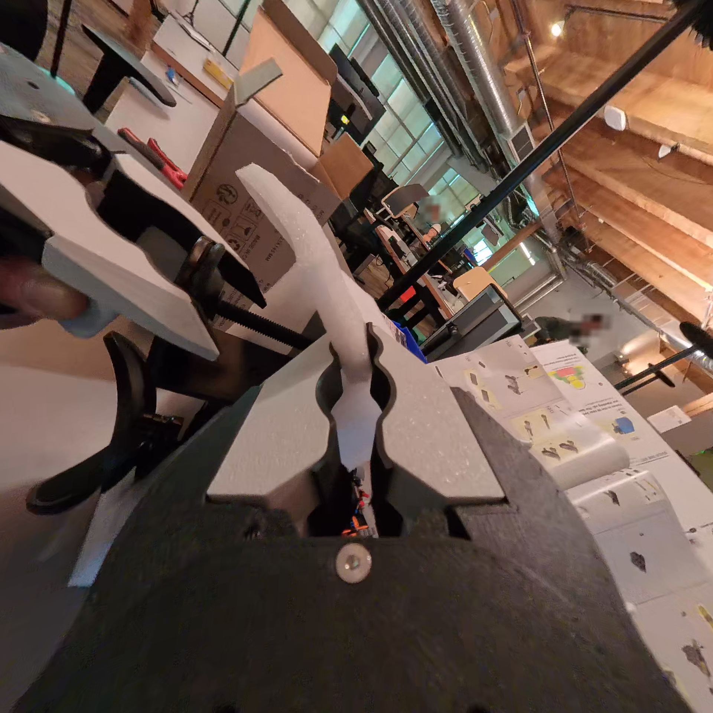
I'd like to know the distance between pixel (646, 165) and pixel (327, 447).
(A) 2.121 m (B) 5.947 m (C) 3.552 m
(B) 5.947 m
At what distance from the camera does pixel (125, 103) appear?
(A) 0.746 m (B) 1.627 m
(A) 0.746 m
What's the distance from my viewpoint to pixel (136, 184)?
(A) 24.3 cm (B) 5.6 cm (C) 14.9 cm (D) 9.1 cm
(C) 14.9 cm
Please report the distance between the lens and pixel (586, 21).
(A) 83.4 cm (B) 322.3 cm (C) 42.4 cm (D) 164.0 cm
(B) 322.3 cm
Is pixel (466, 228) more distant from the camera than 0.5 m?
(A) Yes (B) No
(A) Yes
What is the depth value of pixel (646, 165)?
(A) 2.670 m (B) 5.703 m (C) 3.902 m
(C) 3.902 m
